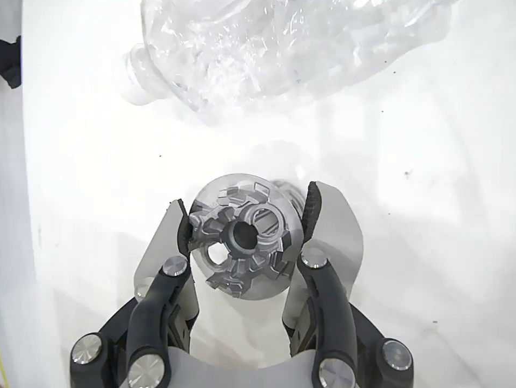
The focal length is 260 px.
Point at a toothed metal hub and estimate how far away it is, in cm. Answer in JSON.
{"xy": [251, 214], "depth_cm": 11.3}
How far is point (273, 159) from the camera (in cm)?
16.0
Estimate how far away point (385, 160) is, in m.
0.134
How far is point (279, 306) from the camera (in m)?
0.179
